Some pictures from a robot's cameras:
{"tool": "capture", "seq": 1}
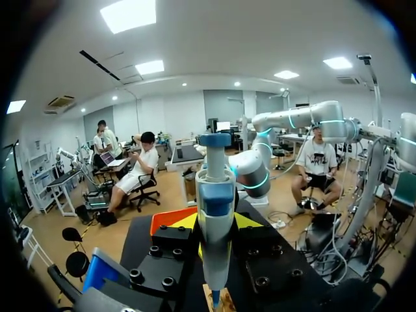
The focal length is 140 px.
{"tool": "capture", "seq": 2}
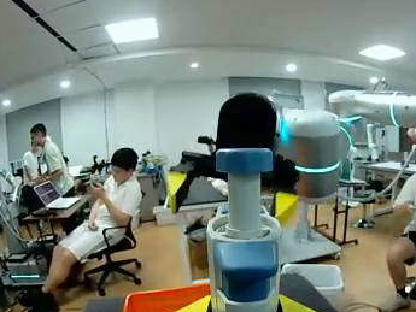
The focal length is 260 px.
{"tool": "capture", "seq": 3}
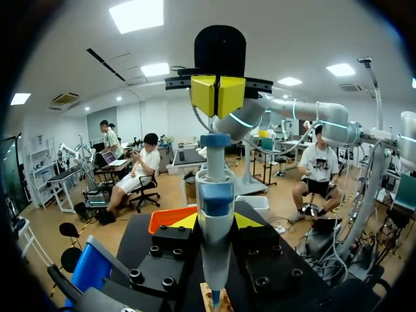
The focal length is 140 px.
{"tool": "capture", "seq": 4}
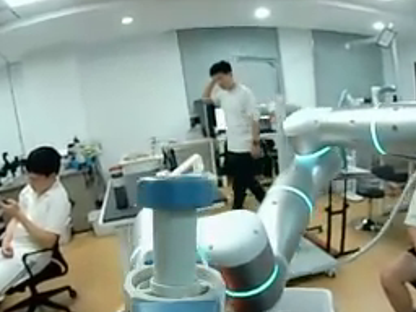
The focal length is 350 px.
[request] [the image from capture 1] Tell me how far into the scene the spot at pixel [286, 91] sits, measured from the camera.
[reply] Roughly 3.73 m from the viewpoint.
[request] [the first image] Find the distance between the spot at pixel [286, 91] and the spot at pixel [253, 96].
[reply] The distance is about 2.00 m.
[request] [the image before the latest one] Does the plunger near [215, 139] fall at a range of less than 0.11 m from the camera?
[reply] yes
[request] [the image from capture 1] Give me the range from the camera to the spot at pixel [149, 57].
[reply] It's about 1.80 m away.
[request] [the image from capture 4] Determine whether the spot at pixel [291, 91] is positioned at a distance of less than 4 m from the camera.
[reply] no
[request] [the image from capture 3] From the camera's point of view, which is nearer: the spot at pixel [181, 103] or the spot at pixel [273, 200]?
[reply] The nearer one is the spot at pixel [273, 200].
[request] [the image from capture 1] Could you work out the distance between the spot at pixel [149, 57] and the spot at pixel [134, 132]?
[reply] Straight line: 3.40 m.
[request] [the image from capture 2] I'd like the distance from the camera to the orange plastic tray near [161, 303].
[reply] It's roughly 0.55 m from the lens.
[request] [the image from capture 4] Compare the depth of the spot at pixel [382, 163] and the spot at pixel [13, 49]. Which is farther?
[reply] The farther one is the spot at pixel [13, 49].
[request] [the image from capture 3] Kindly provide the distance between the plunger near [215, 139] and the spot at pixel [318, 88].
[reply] Roughly 5.51 m in a straight line.
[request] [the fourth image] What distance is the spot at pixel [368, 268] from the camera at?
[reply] I'd say 2.42 m.
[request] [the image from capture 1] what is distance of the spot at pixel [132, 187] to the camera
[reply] It's about 1.78 m away.
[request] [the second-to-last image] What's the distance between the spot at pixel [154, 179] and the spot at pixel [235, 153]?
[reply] 2.84 m
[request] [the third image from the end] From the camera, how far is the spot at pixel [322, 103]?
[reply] 5.74 m.
